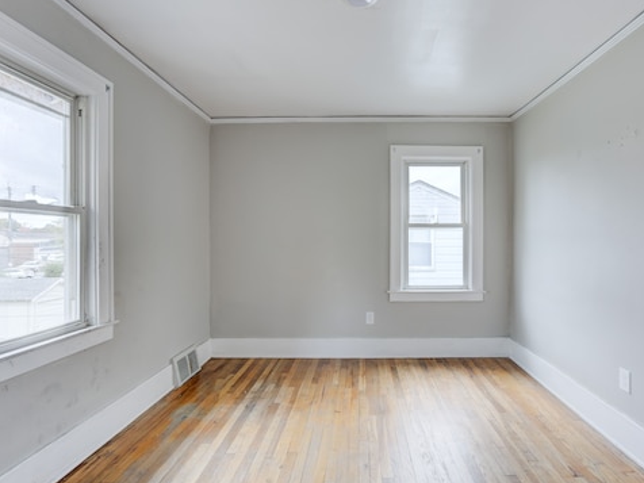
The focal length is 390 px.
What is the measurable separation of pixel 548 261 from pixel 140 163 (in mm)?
3212

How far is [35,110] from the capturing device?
2.11m

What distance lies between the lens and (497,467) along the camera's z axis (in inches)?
79.9

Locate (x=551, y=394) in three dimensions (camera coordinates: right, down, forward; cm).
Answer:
(181, 120, 290)

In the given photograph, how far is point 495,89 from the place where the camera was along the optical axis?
119 inches

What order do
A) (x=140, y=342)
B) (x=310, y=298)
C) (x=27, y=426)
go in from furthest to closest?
(x=310, y=298) > (x=140, y=342) > (x=27, y=426)

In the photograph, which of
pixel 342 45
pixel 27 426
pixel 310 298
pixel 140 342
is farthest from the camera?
pixel 310 298

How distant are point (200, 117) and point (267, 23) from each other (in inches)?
72.7

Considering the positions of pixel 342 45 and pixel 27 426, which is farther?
pixel 342 45

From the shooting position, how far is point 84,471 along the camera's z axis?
2.21 metres

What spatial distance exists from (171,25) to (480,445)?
9.94 ft

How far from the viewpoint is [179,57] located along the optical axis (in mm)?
2710

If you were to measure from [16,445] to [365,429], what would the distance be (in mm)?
1765

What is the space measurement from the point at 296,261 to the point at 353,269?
0.58 metres

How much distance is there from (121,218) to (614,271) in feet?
10.3

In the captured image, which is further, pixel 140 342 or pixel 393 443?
pixel 140 342

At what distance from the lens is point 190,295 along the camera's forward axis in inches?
144

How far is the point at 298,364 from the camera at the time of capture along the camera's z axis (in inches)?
150

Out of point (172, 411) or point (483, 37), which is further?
point (172, 411)

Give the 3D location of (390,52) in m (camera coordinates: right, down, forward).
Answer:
(0.45, -1.22, 2.45)

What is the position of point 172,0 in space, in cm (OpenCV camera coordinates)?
(-74, -122, 205)

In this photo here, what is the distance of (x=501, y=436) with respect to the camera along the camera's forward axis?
234 cm

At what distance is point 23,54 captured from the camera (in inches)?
75.8
